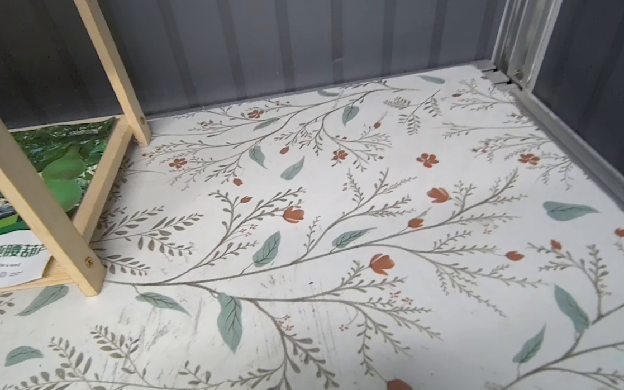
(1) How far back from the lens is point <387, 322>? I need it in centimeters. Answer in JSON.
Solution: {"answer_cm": 21.0}
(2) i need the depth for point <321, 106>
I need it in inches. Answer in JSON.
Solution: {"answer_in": 15.4}
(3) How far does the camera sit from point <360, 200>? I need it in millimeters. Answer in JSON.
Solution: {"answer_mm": 286}
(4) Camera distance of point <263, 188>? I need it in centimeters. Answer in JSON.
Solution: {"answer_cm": 30.6}
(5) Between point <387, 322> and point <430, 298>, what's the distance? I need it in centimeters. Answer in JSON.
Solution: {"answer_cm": 3.1}
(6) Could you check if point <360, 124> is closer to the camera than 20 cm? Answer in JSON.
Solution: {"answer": false}
